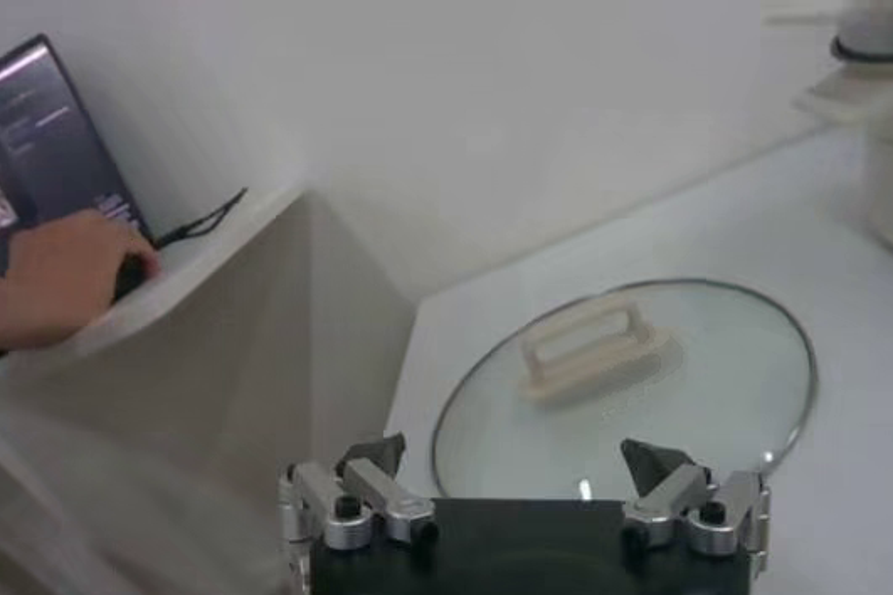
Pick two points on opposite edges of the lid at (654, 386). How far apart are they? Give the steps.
Physical span ≈ 28.1 cm
Endpoints: (436, 428), (813, 356)
Span in pixels = √((813 − 436)² + (428 − 356)²) = 384 px
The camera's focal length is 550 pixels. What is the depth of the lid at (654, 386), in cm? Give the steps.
Distance = focal length × physical span ÷ span in pixels = 550 × 28.1 ÷ 384 = 40.2 cm
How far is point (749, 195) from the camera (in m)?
0.567
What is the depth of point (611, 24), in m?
0.580
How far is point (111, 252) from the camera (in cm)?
43.2
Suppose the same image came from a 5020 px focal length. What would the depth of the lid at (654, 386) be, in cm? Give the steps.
Distance = focal length × physical span ÷ span in pixels = 5020 × 28.1 ÷ 384 = 367.3 cm
